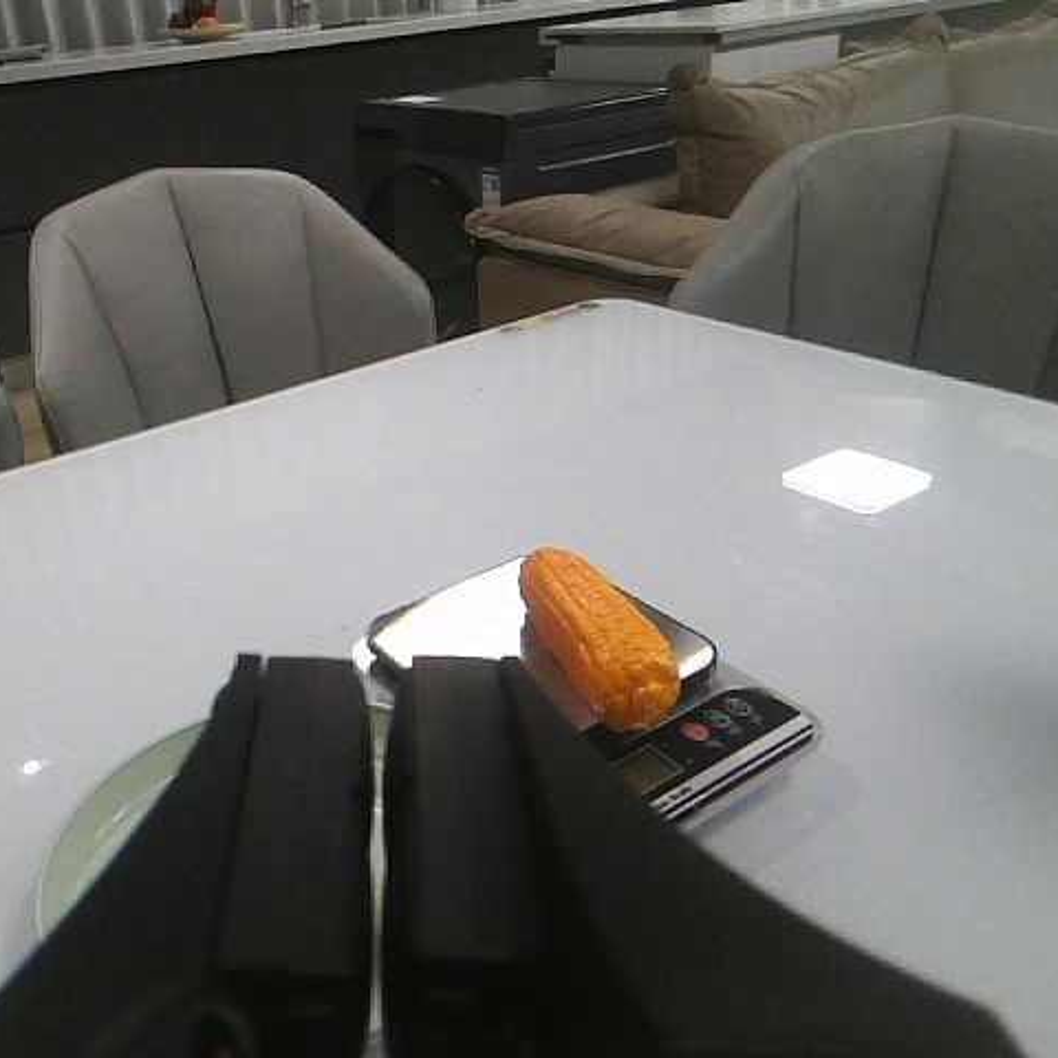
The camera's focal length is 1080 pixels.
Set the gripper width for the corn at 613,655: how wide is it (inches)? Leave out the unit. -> 1.7
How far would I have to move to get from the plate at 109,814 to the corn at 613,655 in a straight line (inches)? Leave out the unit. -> 9.3
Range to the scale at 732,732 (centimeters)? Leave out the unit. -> 50.0
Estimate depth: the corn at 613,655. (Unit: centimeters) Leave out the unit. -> 47.6
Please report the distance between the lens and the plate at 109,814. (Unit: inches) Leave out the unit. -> 19.2
